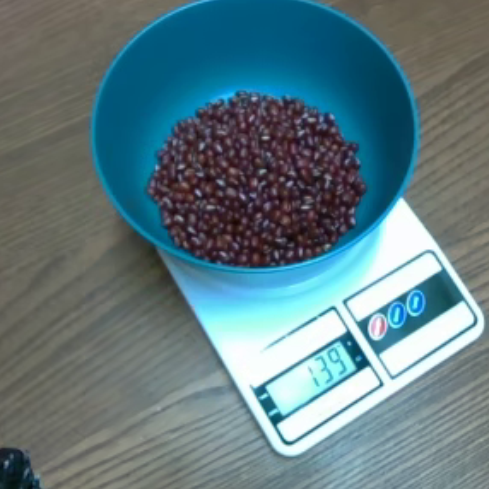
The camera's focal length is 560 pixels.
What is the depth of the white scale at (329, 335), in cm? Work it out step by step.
Physical size ~ 15.2 cm
Opposite edges: (222, 360), (430, 235)
Size in pixels = sqrt((430 - 222)**2 + (360 - 235)**2) = 243 px
Depth = focal length * physical size / size in pixels = 560 * 15.2 / 243 = 35.0 cm
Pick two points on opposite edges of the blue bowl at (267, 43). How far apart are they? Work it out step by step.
Physical size ~ 16.6 cm
Opposite edges: (93, 132), (418, 132)
Size in pixels = 418 - 93 = 325 px
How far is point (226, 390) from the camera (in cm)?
34.0
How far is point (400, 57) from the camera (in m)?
0.430
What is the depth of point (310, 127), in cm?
34.6
